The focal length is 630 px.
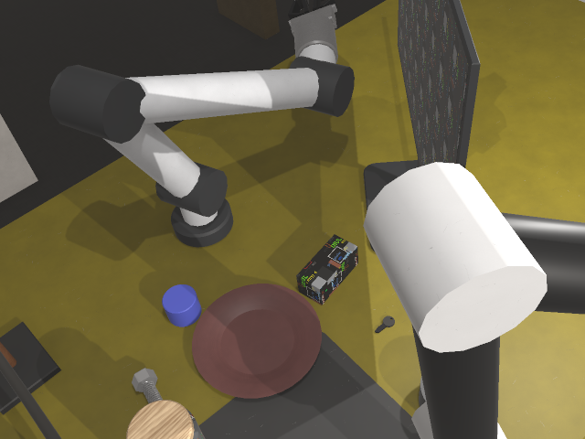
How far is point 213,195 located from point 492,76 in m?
0.691

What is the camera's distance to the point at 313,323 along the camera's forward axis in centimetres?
98.2

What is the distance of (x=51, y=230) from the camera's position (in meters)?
1.190

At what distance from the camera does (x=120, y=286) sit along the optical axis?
1.085m

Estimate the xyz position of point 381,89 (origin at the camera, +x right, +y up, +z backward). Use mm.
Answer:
(194, 283, -1371)

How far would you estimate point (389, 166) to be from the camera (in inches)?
47.13

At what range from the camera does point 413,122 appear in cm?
103.1

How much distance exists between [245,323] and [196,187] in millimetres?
234

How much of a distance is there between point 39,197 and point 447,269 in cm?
254.6

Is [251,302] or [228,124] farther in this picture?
[228,124]

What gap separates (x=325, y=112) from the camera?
104.7 centimetres

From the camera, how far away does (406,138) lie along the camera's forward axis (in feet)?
4.132

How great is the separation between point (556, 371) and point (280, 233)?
19.53 inches

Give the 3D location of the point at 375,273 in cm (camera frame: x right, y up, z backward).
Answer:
(13.8, -8.9, -105.0)

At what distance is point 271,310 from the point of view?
101.6cm

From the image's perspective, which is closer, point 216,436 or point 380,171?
point 216,436

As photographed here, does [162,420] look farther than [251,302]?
No
